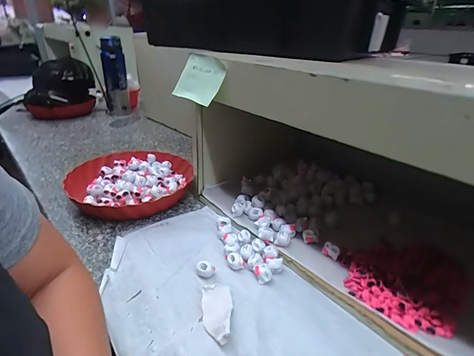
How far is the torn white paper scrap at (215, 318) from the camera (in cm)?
37.2
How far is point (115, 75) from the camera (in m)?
1.112
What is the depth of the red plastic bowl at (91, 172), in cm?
62.8
